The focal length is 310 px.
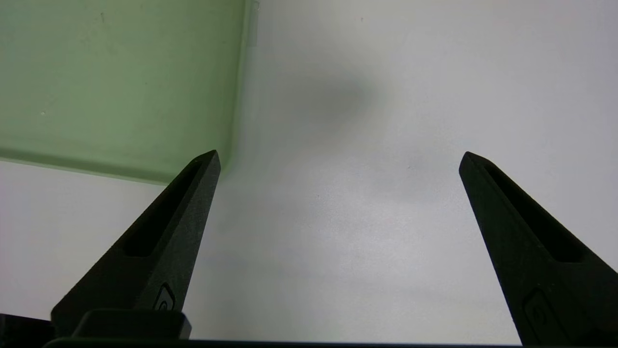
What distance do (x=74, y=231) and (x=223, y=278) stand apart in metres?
0.130

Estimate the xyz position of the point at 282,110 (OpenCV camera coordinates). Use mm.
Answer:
(-22, -49, 235)

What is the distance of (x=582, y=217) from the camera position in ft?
0.794

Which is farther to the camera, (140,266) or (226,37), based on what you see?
(226,37)

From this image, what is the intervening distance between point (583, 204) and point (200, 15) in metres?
0.322

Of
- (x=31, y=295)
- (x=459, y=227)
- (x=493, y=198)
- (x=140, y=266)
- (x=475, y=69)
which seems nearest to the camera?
(x=140, y=266)

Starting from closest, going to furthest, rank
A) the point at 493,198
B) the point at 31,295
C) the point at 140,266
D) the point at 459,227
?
the point at 140,266, the point at 493,198, the point at 459,227, the point at 31,295

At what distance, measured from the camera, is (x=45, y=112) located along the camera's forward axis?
240 millimetres

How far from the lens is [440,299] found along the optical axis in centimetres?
25.8

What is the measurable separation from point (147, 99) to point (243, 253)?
14.1cm

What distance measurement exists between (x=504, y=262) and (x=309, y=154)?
0.168 m

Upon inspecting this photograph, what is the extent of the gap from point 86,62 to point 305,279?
238 mm

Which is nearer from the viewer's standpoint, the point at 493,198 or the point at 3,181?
the point at 493,198

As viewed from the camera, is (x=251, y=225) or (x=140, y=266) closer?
(x=140, y=266)

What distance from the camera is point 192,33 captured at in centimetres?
22.6

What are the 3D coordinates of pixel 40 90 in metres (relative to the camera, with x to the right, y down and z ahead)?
(-0.207, -0.065, 0.237)

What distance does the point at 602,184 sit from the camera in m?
0.237

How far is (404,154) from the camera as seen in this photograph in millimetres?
238

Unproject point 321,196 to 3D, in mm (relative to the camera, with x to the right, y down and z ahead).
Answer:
(8, 16, 246)

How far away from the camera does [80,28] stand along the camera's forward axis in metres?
0.228

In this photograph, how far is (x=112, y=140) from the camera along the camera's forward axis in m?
0.243

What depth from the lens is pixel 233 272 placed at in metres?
0.261

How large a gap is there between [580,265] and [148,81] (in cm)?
26.2
